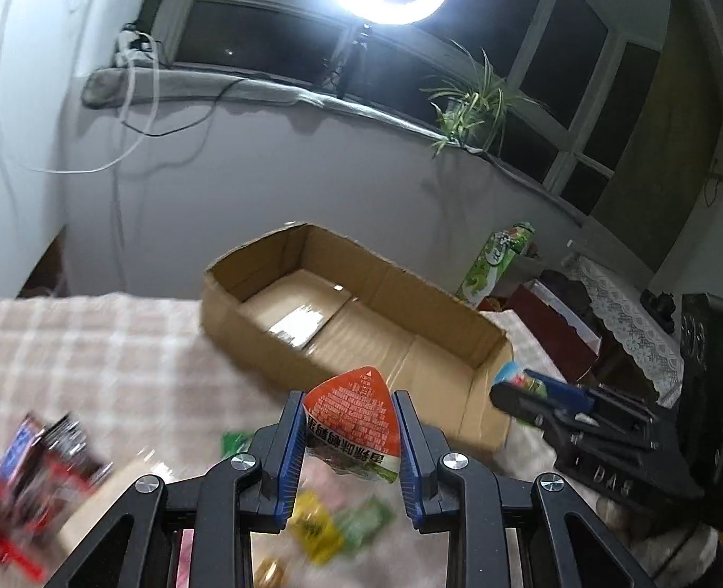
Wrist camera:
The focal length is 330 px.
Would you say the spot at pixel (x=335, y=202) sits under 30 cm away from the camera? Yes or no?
No.
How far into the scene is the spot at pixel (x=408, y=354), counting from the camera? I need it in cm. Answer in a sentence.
The spot at pixel (x=408, y=354) is at a depth of 32.3 cm.
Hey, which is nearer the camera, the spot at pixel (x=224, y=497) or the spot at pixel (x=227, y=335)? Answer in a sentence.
Looking at the spot at pixel (x=224, y=497) and the spot at pixel (x=227, y=335), the camera sits closer to the spot at pixel (x=224, y=497).
